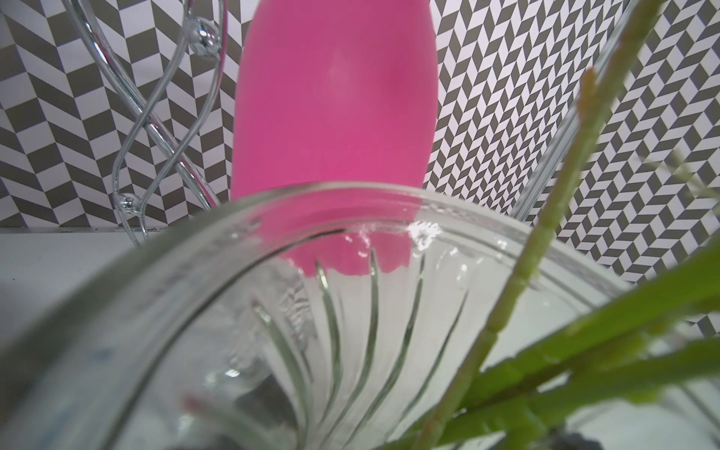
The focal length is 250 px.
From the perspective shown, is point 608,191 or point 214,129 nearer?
point 214,129

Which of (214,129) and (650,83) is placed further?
(650,83)

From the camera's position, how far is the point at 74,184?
0.283 meters

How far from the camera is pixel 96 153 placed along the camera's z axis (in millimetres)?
279

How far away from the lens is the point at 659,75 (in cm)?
47.4

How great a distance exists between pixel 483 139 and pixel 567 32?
216 millimetres

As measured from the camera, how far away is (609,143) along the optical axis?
0.563m

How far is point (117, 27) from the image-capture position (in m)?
0.239

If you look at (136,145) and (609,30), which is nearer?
(136,145)

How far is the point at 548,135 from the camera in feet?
2.022

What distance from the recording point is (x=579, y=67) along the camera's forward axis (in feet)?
1.736

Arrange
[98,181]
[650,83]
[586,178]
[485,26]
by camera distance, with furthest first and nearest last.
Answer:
[586,178], [650,83], [485,26], [98,181]

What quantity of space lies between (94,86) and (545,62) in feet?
2.182

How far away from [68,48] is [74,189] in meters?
0.139

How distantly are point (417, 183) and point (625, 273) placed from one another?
0.764m

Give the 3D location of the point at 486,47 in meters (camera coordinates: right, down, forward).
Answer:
(0.189, -0.268, 0.398)

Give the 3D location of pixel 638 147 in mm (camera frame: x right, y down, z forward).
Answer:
(575, -160, 532)

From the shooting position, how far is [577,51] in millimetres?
499

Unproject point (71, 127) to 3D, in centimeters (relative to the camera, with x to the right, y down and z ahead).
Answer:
(-30.5, -9.6, 25.9)

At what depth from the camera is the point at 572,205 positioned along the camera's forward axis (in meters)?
0.652

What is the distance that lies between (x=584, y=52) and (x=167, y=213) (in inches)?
31.60

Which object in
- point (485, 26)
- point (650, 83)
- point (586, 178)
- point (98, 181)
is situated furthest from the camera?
point (586, 178)

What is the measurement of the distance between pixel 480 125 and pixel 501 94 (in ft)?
0.196
